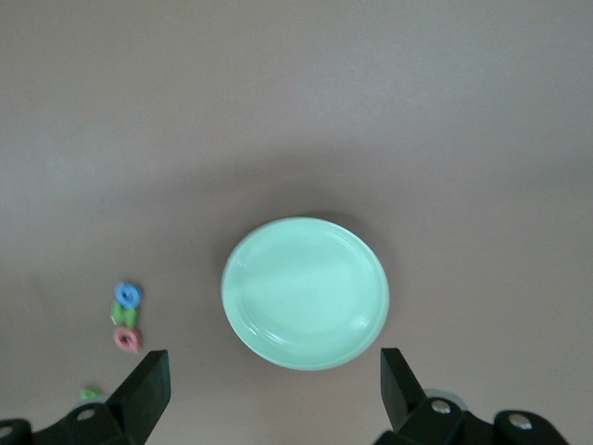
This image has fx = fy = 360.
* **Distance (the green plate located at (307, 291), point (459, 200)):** 212 mm
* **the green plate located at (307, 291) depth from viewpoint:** 454 mm
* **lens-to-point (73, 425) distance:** 99 mm
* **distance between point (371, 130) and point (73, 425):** 370 mm
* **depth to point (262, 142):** 412 mm
